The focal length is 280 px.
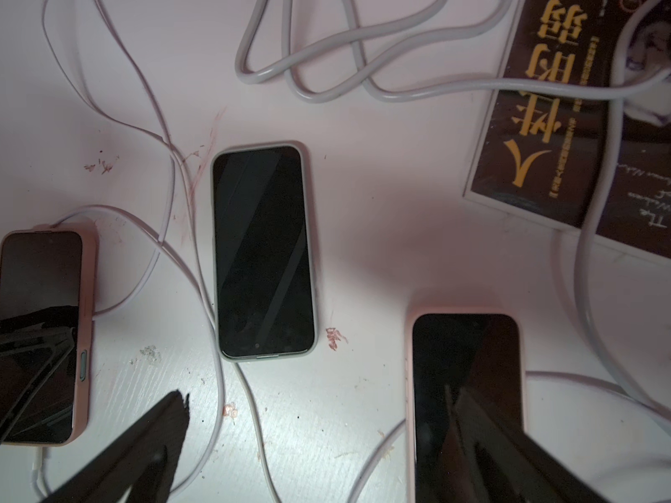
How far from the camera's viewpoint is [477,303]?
213 millimetres

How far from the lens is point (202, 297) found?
0.694 ft

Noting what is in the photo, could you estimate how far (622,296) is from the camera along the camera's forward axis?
0.213m

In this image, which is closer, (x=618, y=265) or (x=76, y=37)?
(x=618, y=265)

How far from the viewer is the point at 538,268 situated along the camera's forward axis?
21.5 cm

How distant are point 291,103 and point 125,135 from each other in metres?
0.145

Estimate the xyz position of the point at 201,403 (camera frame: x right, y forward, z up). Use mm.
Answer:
(-101, 205, -105)

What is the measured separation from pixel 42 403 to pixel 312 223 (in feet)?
0.779

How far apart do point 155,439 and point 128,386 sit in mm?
177

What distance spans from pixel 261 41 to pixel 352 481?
32.9 centimetres

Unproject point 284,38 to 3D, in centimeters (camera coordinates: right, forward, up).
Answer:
(-4.3, 23.2, 16.8)

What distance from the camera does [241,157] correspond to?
0.715 ft

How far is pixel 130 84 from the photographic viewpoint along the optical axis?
9.14 inches

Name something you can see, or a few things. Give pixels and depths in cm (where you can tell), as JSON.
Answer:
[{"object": "white charging cable", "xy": [39, 464]}, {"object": "grey-green phone", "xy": [263, 252], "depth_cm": 21.0}, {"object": "thick grey cord", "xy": [337, 91]}, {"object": "dark book", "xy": [599, 130], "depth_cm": 21.4}]

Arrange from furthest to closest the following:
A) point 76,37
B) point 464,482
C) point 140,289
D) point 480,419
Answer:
point 76,37 → point 140,289 → point 464,482 → point 480,419

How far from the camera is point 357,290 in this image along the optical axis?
215mm

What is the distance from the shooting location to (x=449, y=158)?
0.731 feet

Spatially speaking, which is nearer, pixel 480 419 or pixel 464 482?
pixel 480 419
